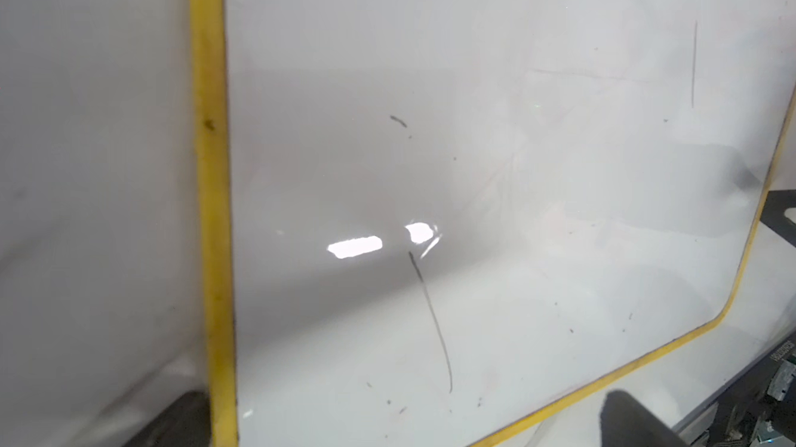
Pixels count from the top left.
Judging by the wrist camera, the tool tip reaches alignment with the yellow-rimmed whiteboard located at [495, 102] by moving up.
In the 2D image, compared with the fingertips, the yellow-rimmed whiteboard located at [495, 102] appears higher.
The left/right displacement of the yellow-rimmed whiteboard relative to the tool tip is 0.024 m to the right.
